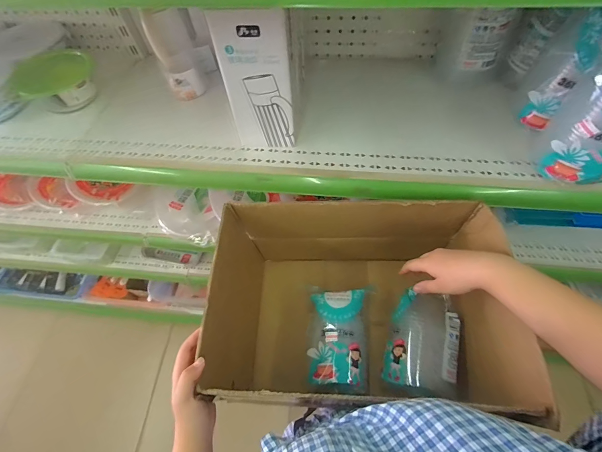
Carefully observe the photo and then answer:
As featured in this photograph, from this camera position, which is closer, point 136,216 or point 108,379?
point 136,216

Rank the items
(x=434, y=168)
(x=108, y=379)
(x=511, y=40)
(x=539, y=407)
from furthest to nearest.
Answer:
(x=108, y=379), (x=511, y=40), (x=434, y=168), (x=539, y=407)

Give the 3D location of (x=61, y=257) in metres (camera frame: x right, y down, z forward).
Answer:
(-0.813, 0.105, 1.021)

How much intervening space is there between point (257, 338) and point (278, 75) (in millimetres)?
509

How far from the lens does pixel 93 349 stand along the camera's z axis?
1868 millimetres

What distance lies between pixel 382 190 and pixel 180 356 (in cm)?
38.4

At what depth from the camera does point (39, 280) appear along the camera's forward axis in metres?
1.340

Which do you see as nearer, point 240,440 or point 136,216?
point 240,440

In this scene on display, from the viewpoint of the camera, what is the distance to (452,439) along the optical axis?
24.5cm

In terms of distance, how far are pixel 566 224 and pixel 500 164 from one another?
14.90 inches

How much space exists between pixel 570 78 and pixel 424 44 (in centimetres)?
26.5

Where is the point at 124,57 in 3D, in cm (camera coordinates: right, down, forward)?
(-42.0, -40.0, 71.6)

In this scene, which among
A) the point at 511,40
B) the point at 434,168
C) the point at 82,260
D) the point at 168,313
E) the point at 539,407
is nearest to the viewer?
the point at 539,407

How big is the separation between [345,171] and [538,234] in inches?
20.76

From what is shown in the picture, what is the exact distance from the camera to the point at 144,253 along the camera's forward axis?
1006mm

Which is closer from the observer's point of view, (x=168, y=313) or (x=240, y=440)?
(x=240, y=440)

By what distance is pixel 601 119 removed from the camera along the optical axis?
1.190ft

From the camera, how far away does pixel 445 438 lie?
0.815ft

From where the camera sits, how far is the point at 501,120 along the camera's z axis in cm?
55.2

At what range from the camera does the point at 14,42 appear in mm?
640

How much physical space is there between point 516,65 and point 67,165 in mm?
839

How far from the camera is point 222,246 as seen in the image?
47.8 cm

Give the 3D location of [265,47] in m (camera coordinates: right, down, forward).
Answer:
(-0.046, -0.229, 0.386)
